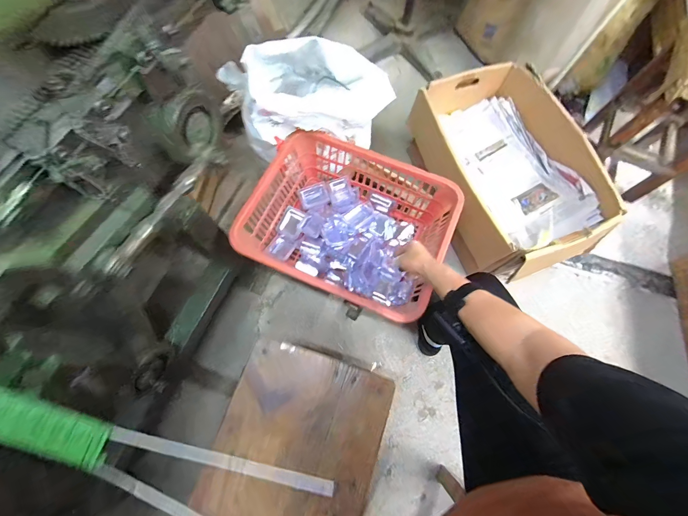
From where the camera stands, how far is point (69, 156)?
343 millimetres

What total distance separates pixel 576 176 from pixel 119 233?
120.5cm

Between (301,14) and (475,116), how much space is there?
97.0 cm

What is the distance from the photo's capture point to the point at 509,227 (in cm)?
93.6

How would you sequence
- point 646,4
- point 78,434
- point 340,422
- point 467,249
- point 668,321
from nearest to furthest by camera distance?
point 78,434 → point 340,422 → point 467,249 → point 668,321 → point 646,4

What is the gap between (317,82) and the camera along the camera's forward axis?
900 mm

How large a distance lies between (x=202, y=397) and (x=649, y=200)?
1.854 metres

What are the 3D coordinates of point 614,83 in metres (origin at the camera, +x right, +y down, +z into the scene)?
(1.264, -0.817, 1.373)

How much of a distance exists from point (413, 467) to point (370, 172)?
862 mm

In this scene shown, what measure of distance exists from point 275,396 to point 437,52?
67.19 inches

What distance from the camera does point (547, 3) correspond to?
1020 mm

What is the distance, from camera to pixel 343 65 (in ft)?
2.600

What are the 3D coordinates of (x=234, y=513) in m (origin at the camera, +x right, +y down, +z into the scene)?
(-0.163, 0.380, 0.437)

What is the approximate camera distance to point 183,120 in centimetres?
49.7

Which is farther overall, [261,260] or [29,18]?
[261,260]

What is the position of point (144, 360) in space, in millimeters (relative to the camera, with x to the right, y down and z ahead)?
(-437, 223, 642)

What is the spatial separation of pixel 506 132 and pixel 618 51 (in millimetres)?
766

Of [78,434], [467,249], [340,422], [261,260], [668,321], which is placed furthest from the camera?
[668,321]

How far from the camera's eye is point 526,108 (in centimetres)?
101.9

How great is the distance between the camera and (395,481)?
2.749 ft

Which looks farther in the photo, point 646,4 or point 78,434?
point 646,4

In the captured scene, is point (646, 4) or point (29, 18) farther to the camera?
point (646, 4)

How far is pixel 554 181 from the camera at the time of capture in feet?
3.222
